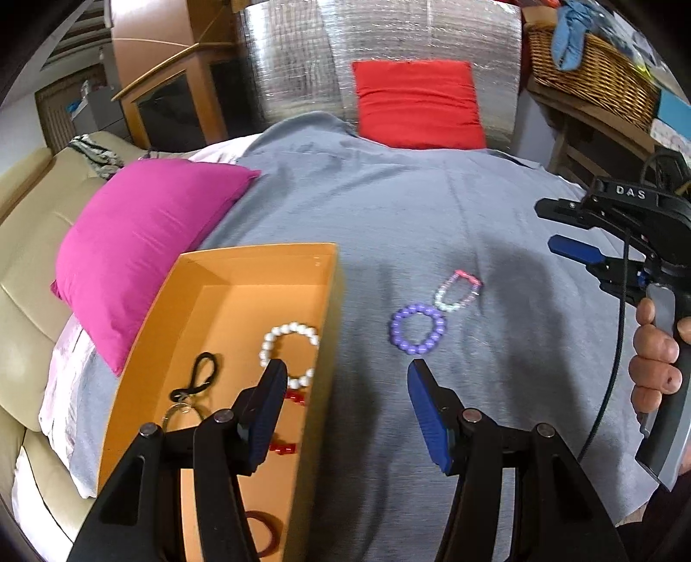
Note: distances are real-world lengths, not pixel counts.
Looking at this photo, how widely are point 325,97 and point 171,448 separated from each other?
3.518ft

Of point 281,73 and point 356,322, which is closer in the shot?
point 356,322

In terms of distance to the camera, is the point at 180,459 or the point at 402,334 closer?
the point at 180,459

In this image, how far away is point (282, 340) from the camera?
25.9cm

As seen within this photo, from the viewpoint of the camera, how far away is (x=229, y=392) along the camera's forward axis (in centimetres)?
22.7

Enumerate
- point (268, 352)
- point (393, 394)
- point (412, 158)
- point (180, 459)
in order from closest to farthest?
1. point (180, 459)
2. point (393, 394)
3. point (268, 352)
4. point (412, 158)

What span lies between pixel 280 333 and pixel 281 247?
3.42 inches

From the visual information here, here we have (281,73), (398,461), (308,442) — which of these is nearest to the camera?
(308,442)

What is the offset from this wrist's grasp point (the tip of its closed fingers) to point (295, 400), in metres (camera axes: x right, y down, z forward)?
(-0.043, 0.056, 0.087)

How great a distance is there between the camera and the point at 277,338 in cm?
26.2

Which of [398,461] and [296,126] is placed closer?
[398,461]

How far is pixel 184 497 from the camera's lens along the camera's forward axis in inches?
6.28

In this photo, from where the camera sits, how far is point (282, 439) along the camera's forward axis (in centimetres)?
19.9

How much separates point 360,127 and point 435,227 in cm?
54.7

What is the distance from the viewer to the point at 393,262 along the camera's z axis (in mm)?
319

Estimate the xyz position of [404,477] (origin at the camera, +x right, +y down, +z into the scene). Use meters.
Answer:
(0.046, 0.142, 0.169)

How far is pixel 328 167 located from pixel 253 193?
165 mm

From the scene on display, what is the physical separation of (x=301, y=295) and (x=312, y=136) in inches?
17.88

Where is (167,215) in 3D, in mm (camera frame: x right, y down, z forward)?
(-265, -122, 319)

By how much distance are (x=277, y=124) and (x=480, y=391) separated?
0.662 m

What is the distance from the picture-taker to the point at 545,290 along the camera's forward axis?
0.855 feet

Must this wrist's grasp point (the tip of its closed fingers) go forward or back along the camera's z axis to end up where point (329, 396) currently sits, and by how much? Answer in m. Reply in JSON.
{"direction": "forward", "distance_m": 0.087}

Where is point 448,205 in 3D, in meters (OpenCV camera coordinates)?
(0.168, -0.148, 0.392)

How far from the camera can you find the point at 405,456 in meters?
0.180

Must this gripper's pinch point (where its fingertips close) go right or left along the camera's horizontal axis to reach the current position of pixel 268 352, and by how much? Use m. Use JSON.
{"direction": "left", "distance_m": 0.074}

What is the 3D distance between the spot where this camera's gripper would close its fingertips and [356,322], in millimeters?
143

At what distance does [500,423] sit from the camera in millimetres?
179
